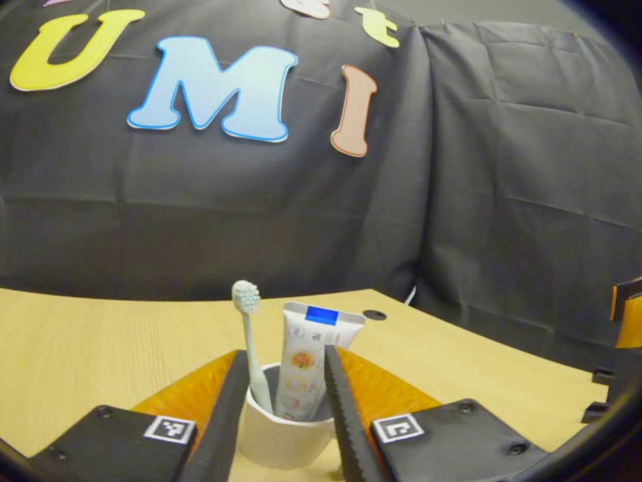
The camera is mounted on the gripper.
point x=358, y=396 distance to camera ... 9 centimetres
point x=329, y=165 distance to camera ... 75 centimetres
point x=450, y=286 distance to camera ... 92 centimetres
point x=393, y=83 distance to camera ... 83 centimetres
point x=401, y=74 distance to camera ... 84 centimetres
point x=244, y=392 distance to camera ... 11 centimetres
